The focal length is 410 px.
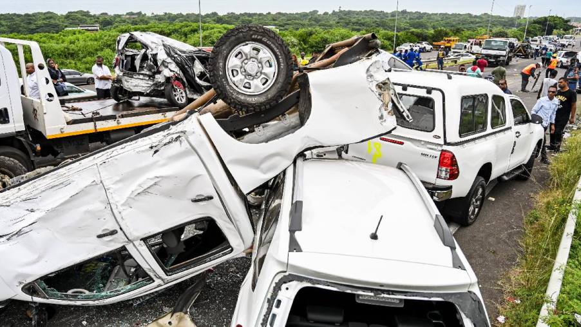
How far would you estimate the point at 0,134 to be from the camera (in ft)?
20.8

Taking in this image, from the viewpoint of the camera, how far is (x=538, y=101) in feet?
29.5

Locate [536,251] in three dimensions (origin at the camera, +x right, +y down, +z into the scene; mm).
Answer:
(2891, 1031, 4828)

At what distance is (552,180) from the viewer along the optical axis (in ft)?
24.4

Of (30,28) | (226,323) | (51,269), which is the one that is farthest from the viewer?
(30,28)

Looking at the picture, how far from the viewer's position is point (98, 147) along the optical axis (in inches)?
299

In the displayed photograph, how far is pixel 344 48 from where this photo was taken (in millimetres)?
4496

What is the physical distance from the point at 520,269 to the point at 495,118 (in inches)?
85.7

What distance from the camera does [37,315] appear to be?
350cm

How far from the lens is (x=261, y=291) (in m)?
2.33

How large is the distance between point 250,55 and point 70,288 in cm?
258

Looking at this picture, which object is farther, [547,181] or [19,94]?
[547,181]

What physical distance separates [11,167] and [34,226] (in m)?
4.20

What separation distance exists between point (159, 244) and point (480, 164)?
409 centimetres

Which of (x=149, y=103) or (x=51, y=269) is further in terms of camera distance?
(x=149, y=103)

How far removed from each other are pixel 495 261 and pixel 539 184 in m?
3.45

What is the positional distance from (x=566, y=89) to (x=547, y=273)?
652 cm

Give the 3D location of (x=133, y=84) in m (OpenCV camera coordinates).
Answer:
(-3.26, -1.63, 8.49)

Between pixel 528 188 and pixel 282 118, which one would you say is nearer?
pixel 282 118

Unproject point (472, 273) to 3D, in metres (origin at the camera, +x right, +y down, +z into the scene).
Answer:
(1.08, 0.66, 2.44)

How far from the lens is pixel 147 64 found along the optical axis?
8.41 meters

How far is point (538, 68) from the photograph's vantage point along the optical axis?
29.0 meters

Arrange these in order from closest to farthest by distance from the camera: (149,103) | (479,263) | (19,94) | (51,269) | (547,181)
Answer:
(51,269) → (479,263) → (19,94) → (547,181) → (149,103)
